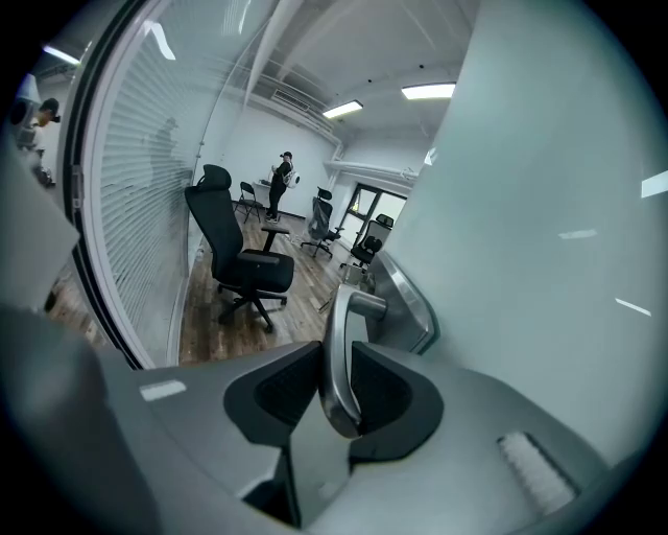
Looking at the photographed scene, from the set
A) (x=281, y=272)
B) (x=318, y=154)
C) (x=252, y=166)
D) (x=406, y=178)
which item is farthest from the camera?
(x=318, y=154)

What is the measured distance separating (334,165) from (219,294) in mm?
4027

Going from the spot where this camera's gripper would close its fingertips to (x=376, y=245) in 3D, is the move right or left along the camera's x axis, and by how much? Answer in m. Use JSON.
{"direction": "right", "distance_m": 0.703}

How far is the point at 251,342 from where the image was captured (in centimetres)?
99.3

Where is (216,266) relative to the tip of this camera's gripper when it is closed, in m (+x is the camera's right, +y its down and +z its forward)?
(-0.728, -0.035, 0.728)

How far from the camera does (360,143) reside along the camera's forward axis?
349.4 cm

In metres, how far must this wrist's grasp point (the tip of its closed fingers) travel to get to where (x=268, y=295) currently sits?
1.39

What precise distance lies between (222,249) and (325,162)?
13.477ft

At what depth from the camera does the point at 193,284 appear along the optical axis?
43.87 inches

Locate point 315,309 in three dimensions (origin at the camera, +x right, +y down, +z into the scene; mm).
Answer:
(-211, 475, 1589)

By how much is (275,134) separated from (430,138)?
3.31 metres

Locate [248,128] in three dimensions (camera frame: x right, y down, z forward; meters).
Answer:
(-1.896, -2.958, 2.529)

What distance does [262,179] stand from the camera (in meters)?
3.33

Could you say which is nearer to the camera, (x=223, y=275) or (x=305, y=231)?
(x=223, y=275)

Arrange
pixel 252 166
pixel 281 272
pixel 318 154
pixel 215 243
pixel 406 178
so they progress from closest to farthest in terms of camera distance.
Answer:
1. pixel 215 243
2. pixel 281 272
3. pixel 406 178
4. pixel 252 166
5. pixel 318 154

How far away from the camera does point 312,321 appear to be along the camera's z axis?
143.9 centimetres

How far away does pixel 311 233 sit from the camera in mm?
2621

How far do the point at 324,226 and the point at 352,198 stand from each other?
216.8cm

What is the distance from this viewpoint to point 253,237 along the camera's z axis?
2.38m

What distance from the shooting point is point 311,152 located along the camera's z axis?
3.60 meters

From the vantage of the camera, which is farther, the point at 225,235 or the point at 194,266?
the point at 194,266

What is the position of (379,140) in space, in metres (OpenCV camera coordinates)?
(1.010, -2.885, 3.066)

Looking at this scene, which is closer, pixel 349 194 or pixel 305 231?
pixel 305 231

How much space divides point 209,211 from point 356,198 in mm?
3890

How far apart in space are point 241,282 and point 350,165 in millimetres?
3522

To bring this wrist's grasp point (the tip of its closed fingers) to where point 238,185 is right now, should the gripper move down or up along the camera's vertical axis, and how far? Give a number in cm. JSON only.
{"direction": "up", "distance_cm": 187.9}

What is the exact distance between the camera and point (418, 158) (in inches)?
96.25
